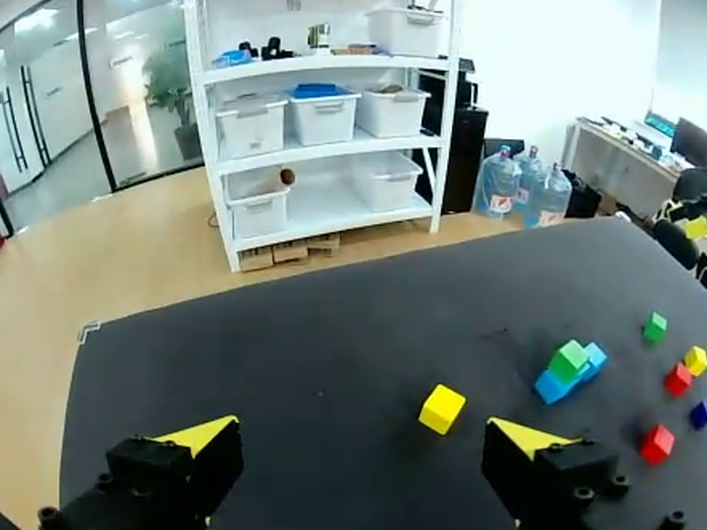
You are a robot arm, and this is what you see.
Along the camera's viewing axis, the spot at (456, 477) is 0.24 metres out.
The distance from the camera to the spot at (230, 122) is 1.21 metres.
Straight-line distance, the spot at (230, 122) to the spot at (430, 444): 1.32 metres.
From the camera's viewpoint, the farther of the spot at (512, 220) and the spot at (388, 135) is the spot at (512, 220).
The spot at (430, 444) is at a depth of 0.27 metres.
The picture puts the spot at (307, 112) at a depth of 1.31 metres.
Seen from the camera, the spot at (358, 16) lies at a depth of 1.45 metres.
